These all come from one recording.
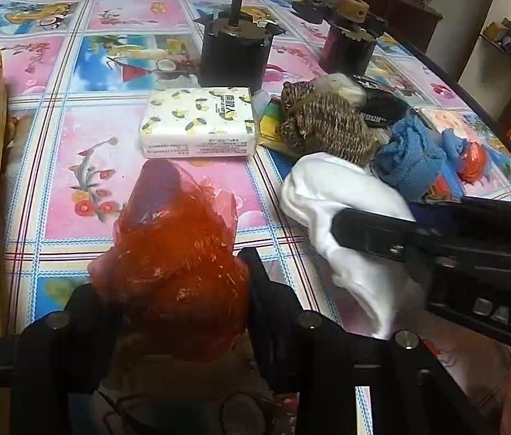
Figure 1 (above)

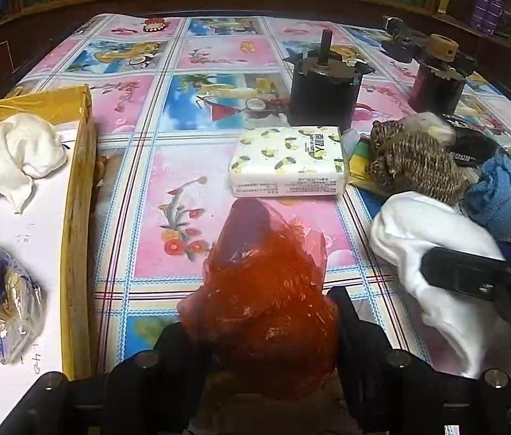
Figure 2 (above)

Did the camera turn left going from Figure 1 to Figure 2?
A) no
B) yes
B
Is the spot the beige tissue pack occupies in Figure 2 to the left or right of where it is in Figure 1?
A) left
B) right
B
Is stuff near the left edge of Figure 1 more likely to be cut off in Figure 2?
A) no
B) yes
A
